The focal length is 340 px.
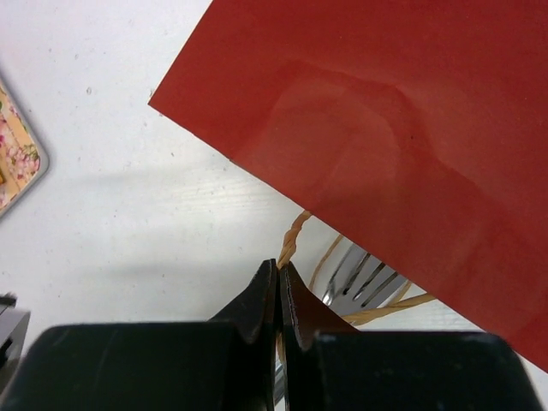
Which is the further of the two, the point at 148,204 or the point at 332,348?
the point at 148,204

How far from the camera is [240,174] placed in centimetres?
35.3

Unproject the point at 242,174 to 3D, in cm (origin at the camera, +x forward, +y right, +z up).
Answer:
(35.2, -4.0, 3.8)

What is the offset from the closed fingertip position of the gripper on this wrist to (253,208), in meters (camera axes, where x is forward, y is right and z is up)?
(0.201, -0.027, 0.020)

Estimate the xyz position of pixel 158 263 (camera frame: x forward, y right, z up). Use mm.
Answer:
(386, -140, -60)

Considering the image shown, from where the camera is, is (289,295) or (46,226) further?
(46,226)

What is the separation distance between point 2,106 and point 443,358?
57.7 centimetres

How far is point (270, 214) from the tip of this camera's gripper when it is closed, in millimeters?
197

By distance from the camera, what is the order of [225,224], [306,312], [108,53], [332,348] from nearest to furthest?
[332,348] → [306,312] → [225,224] → [108,53]

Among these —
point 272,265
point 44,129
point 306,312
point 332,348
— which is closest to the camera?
point 332,348

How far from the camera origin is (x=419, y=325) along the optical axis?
0.31 m

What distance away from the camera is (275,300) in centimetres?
10.3

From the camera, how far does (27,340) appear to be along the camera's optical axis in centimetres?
45.2

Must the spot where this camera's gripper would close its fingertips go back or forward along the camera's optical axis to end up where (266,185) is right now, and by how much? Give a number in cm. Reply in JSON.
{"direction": "forward", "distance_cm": 19.6}

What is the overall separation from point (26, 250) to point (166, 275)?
0.712ft

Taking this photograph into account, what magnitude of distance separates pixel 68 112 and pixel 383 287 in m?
0.42

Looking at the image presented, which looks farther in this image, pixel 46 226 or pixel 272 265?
pixel 46 226

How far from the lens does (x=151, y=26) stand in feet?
1.23

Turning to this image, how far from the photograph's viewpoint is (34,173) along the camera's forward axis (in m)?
0.43

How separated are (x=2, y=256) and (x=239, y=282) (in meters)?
0.35

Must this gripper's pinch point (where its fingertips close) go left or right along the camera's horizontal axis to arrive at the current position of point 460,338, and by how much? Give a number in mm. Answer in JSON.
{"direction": "right", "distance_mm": 19}

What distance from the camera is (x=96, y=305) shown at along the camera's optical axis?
1.361 feet

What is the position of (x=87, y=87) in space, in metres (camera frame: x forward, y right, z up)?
(0.403, -0.233, 0.149)

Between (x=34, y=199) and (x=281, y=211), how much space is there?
33.5cm

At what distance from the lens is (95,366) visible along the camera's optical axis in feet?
0.10

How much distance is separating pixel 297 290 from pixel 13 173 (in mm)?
495

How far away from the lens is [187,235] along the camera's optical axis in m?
0.37
